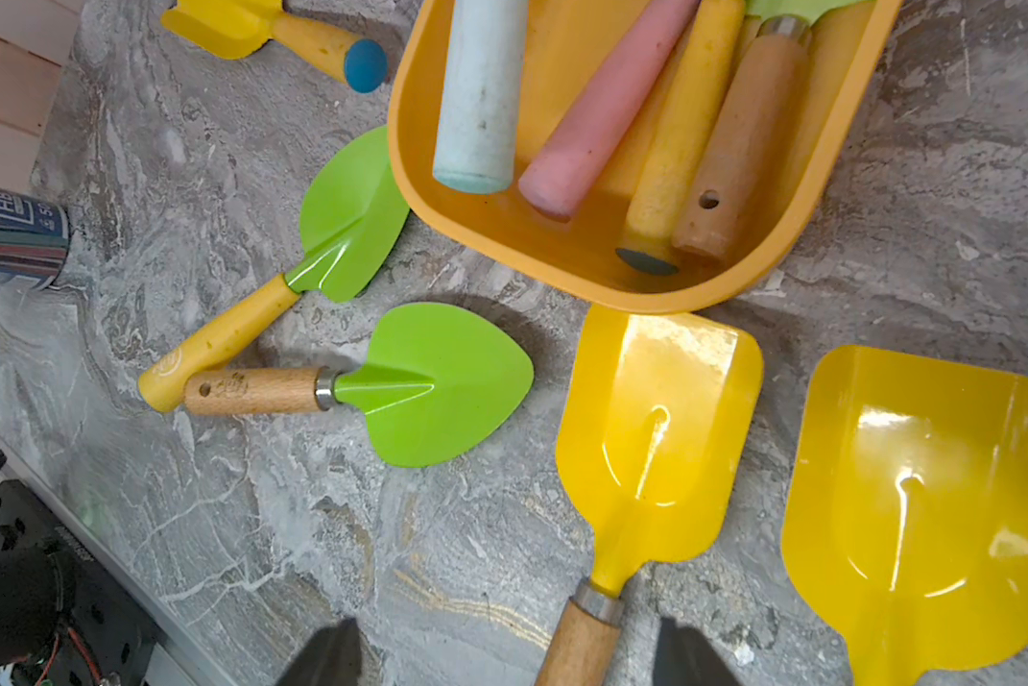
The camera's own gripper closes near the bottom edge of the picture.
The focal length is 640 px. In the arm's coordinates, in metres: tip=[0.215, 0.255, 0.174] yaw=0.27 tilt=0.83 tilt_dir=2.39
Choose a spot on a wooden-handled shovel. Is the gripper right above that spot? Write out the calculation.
Wooden-handled shovel: pixel (656, 424)
Where the gripper would land: (739, 533)
Gap right in the image ≈ -0.026 m
Gap up in the image ≈ 0.036 m
Image right, in the arm's axes = (cos(yaw), sin(yaw)) = (cos(0.27), sin(0.27)) = (0.964, 0.267)
Image up, in the arm's axes = (-sin(yaw), cos(yaw)) = (-0.267, 0.964)
Move = gap right × image right + gap up × image up = -0.026 × (0.964, 0.267) + 0.036 × (-0.267, 0.964) = (-0.035, 0.028) m
New position = tip + move = (0.215, 0.255) + (-0.035, 0.028) = (0.180, 0.283) m
Length of the move = √((-0.035)² + 0.028²) = 0.045 m
Lined up (within 0.02 m)? 0.045 ≥ 0.02, so no
